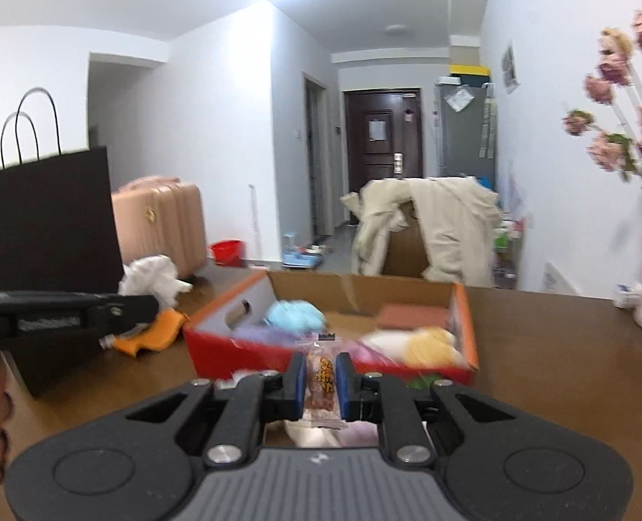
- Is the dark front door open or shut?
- Shut
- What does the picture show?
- A black gripper holds a small wrapped item over a brown table with an open box, a black paper bag and a pinkish case, with a white-walled room and a dark door behind.
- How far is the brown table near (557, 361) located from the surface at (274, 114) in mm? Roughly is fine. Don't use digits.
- Two thousand eight hundred ninety-two millimetres
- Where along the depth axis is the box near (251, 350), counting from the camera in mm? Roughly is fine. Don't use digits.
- Three hundred twenty-three millimetres
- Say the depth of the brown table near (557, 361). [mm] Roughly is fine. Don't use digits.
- Three hundred thirty-eight millimetres
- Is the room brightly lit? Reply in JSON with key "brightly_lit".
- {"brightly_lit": true}
